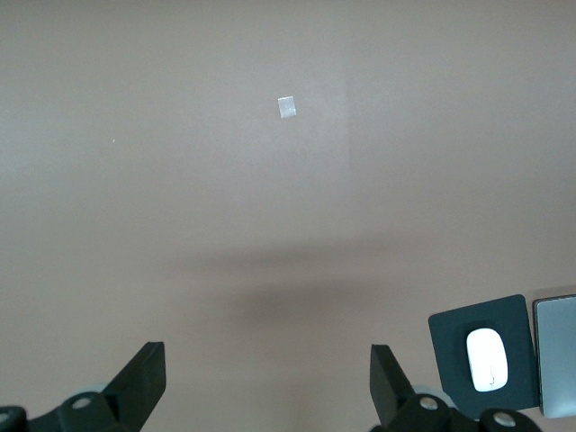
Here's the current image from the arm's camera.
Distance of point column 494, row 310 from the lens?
About 57 cm

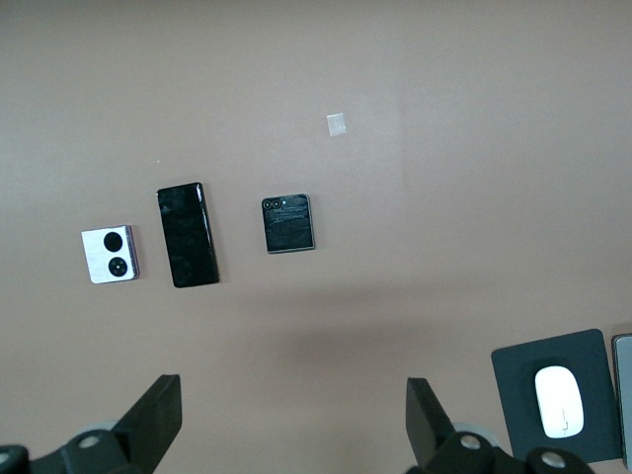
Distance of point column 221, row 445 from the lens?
About 64 cm

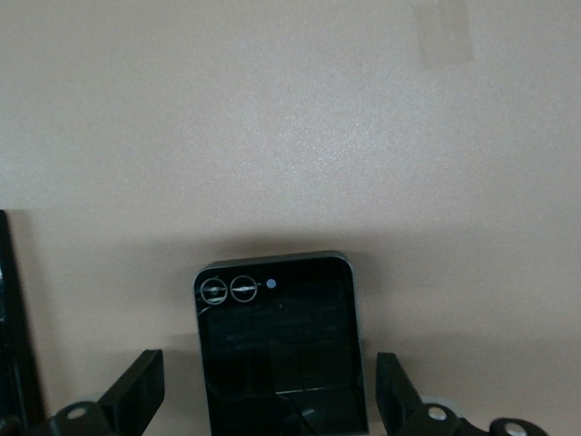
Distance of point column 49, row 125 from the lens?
About 17 cm

